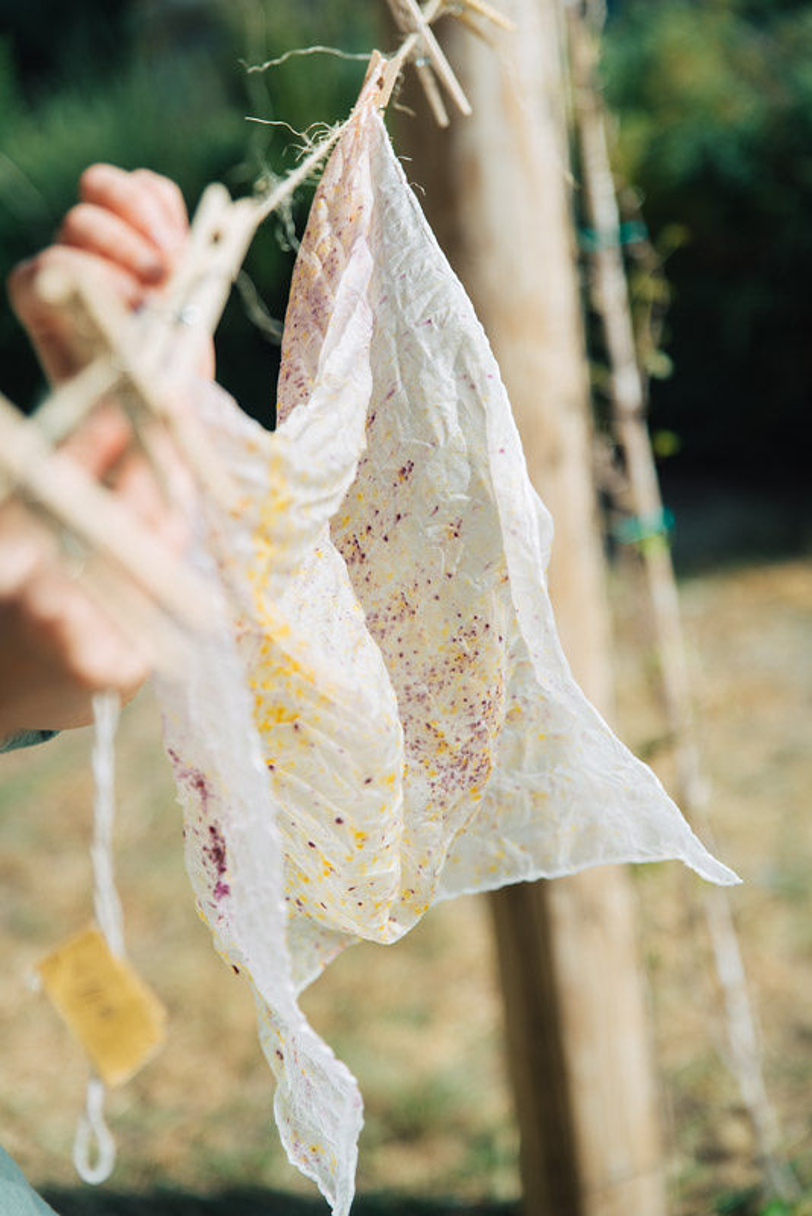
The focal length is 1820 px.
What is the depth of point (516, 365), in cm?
111.4
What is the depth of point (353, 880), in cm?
75.0
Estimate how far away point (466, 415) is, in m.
0.760
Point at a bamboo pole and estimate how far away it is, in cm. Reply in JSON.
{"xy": [659, 578], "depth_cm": 136.9}
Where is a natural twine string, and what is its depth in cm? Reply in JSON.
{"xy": [110, 924], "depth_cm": 78.4}
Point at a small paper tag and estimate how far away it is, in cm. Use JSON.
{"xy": [104, 1005], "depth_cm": 83.4}
